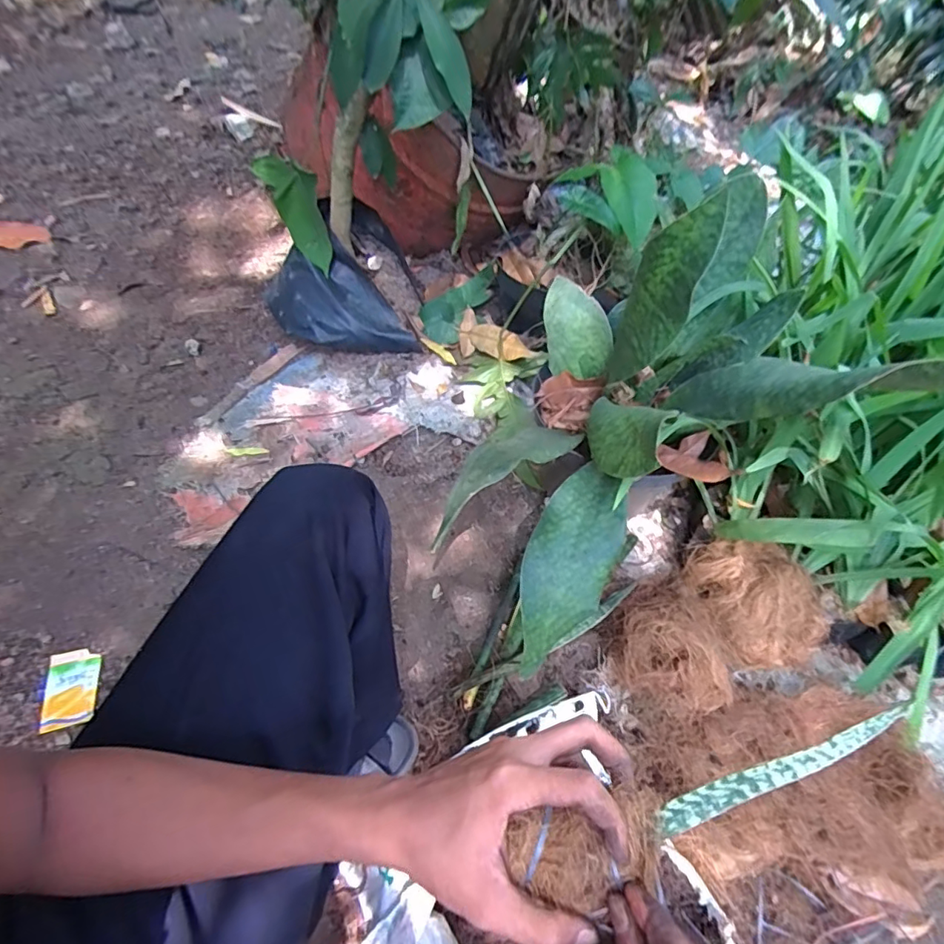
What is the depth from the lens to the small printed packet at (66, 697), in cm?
68.2
